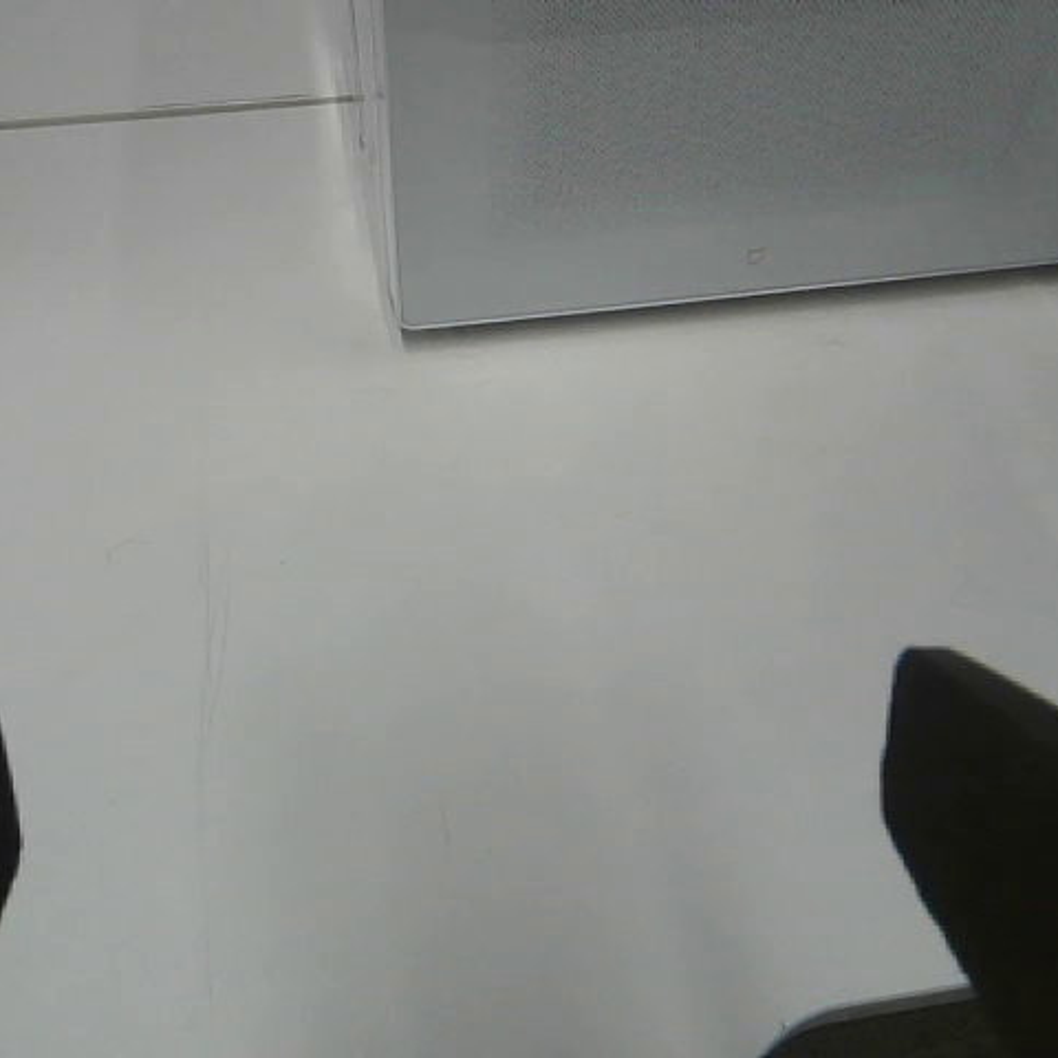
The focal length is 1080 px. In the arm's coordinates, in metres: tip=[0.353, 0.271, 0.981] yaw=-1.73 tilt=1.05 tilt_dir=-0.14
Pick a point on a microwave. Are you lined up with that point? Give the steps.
Microwave: at (571, 155)
Where the gripper would land if it went straight down: below the picture
Gap right in the picture ≈ 0.051 m
Gap up in the picture ≈ 0.343 m
Picture right, in the arm's axes = (cos(yaw), sin(yaw)) = (cos(-1.73), sin(-1.73)) = (-0.159, -0.987)
Picture up, in the arm's axes = (-sin(yaw), cos(yaw)) = (0.987, -0.159)
Move = gap right × picture right + gap up × picture up = 0.051 × (-0.159, -0.987) + 0.343 × (0.987, -0.159) = (0.330, -0.105) m
Target = tip + move = (0.353, 0.271) + (0.330, -0.105) = (0.683, 0.166) m
Distance to move = √(0.330² + (-0.105)²) = 0.346 m
Lined up (within 0.02 m)? 0.346 ≥ 0.02, so no
